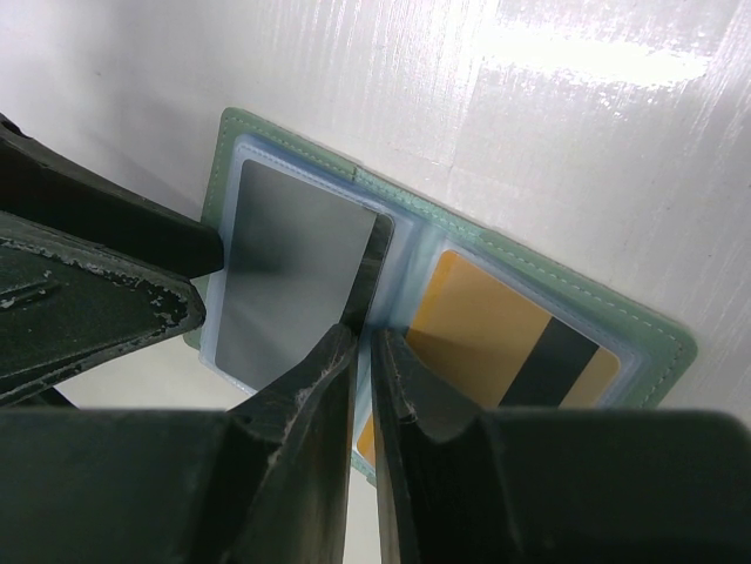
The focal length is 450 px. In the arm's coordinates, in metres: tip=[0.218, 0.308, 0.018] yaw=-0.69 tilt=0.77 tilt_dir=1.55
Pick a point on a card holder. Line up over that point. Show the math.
Card holder: pixel (309, 223)
Where the gripper would land: (367, 339)
Error right in the picture ~ -0.021 m
Error up in the picture ~ 0.037 m
Picture right, in the arm's axes = (cos(yaw), sin(yaw)) = (cos(-0.69), sin(-0.69)) = (0.771, -0.637)
Picture up, in the arm's axes = (-sin(yaw), cos(yaw)) = (0.637, 0.771)
Move = error right * picture right + error up * picture up = -0.021 * (0.771, -0.637) + 0.037 * (0.637, 0.771) = (0.007, 0.042) m
New position = tip + move = (0.218, 0.308) + (0.007, 0.042) = (0.225, 0.350) m
Length of the move = sqrt(0.007**2 + 0.042**2) = 0.043 m
Lined up before moving (within 0.02 m)? 0.043 >= 0.02, so no
